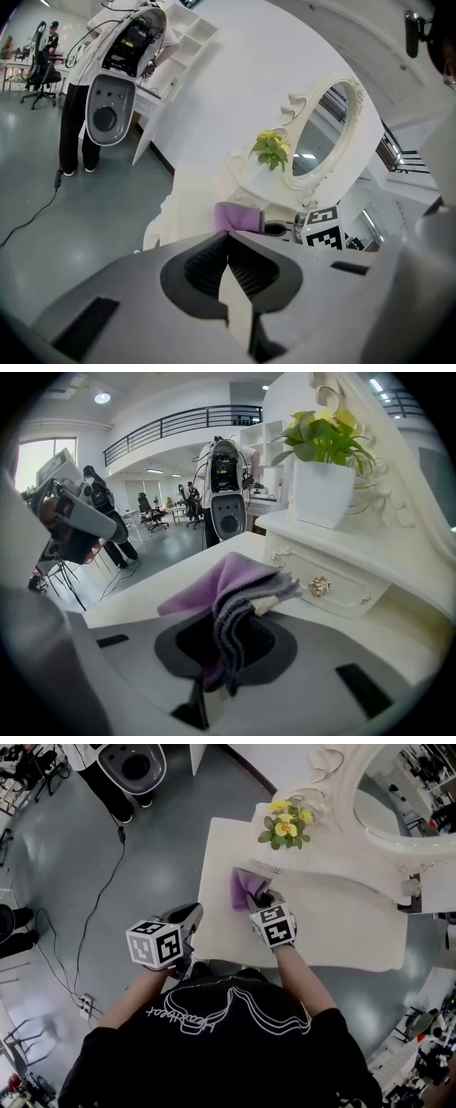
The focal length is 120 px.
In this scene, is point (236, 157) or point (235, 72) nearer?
point (236, 157)

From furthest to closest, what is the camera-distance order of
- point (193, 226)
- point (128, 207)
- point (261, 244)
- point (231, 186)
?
point (128, 207) > point (231, 186) > point (193, 226) > point (261, 244)

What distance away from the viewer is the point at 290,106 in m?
0.320

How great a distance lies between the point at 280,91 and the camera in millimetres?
972

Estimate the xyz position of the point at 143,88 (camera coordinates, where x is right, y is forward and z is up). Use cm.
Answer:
(-102.8, 96.5, 112.1)

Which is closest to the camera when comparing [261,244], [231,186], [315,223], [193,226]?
[261,244]

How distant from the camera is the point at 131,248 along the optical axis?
657 millimetres

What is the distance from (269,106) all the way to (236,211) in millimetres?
1224

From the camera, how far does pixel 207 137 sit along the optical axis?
1.295 meters

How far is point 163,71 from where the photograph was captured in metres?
1.194

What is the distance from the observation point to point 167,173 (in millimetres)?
1482

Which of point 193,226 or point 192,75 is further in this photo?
point 192,75

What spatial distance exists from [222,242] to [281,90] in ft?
4.768

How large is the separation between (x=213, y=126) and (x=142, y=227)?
49.02 inches

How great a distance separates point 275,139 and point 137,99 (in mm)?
1252

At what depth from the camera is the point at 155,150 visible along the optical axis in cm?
155.3

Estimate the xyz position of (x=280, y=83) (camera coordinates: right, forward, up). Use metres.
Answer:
(0.572, 0.949, 1.048)

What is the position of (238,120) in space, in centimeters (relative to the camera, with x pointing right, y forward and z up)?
(11.6, 115.9, 66.4)

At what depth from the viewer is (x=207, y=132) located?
128.3 centimetres

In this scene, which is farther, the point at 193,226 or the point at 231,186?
the point at 231,186

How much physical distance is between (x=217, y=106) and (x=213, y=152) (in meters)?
0.553

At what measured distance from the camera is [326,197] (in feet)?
2.389

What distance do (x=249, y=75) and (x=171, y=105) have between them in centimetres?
110.0
